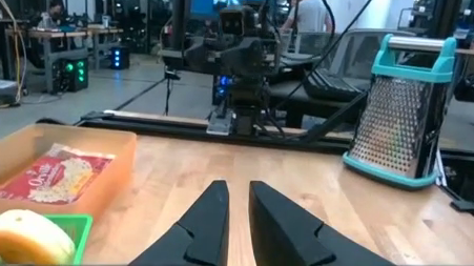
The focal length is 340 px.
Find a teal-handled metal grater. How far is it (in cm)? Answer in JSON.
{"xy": [390, 155], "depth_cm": 59.7}
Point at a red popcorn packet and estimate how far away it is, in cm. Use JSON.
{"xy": [52, 183], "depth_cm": 44.4}
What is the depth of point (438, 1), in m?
0.639
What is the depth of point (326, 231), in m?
0.071
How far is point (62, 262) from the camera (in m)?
0.281
